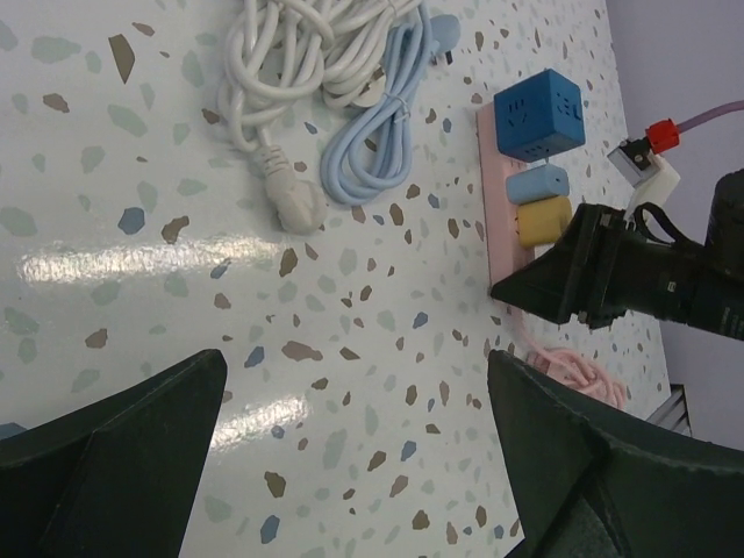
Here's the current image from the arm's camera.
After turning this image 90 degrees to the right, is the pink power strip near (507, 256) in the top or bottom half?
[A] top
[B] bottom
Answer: B
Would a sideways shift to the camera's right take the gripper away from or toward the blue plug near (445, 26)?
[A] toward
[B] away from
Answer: A
